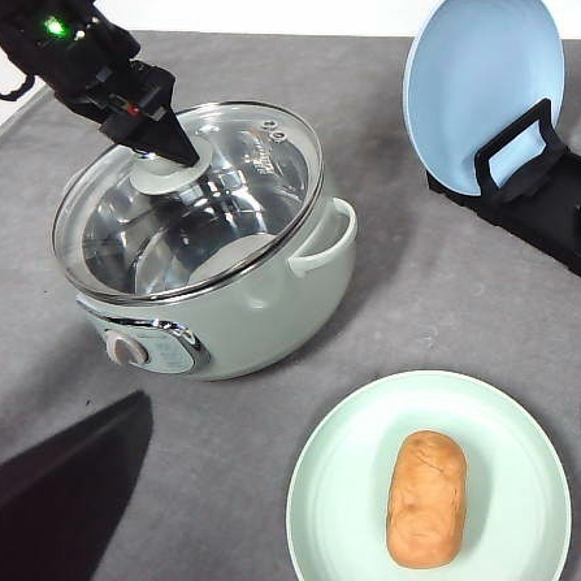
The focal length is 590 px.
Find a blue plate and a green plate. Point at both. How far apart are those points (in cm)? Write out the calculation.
Blue plate: at (488, 55), depth ≈ 57.6 cm
Green plate: at (516, 536), depth ≈ 40.8 cm
Gap in the image plane ≈ 39.3 cm
Depth gap = 57.6 - 40.8 = 16.8 cm
Total distance = sqrt(gap in the image plane^2 + depth gap^2) = sqrt(39.3^2 + 16.8^2) = 42.7 cm
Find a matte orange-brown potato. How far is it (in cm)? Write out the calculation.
Position in the image: (426, 497)
Opposite edges: (389, 498), (465, 500)
Size in pixels = sqrt((465 - 389)^2 + (500 - 498)^2) = 76 px
Actual size ≈ 5.0 cm
Distance from the camera = focal length * actual size / size in pixels = 590 * 5.0 / 76 = 38.8 cm
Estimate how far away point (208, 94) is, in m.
0.86
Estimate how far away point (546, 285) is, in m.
0.54
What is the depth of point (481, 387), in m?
0.46
